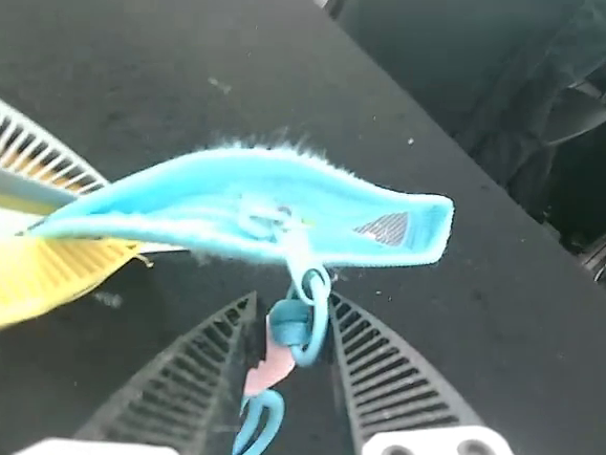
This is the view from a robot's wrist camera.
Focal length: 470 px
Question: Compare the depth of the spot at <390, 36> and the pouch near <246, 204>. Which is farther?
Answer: The spot at <390, 36>

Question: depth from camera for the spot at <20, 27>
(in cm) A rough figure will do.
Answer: 35 centimeters

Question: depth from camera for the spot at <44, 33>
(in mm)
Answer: 357 millimeters

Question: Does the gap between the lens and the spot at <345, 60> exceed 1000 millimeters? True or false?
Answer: False

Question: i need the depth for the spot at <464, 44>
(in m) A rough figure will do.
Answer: 0.63 meters

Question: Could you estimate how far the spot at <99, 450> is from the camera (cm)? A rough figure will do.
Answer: 7 centimeters

